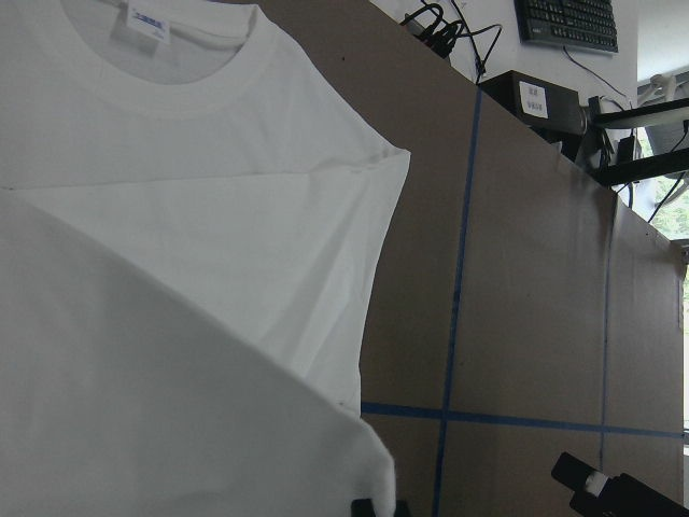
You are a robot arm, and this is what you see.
Q: What distance separates the surface at (73, 168) from the camera?
A: The camera sees the surface at (73, 168) at a depth of 322 millimetres.
Q: Please report the distance between the lens and the surface at (188, 53).
A: From the viewpoint of this photo, the surface at (188, 53) is 381 millimetres away.
Q: Camera-to-surface at (493, 301) range?
A: From the viewpoint of this photo, the surface at (493, 301) is 623 millimetres away.
